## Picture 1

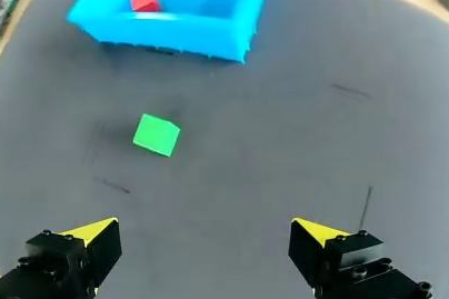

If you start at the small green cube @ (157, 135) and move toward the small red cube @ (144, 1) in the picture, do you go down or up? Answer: up
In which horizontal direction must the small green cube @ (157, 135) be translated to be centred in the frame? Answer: right
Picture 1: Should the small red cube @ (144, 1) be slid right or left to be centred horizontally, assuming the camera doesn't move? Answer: right
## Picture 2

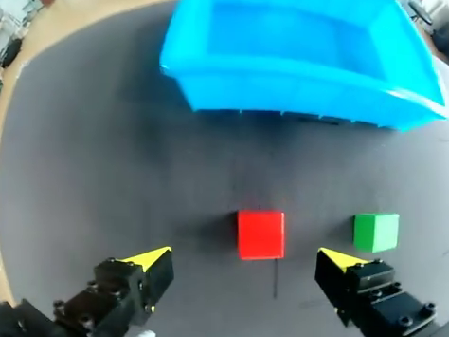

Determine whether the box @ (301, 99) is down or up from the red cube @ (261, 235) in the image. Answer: up
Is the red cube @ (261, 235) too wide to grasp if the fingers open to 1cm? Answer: yes
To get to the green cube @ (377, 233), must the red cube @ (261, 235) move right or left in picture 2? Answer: right
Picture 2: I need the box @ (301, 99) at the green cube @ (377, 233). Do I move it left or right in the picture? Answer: right
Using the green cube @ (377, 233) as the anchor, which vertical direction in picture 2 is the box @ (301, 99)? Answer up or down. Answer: up
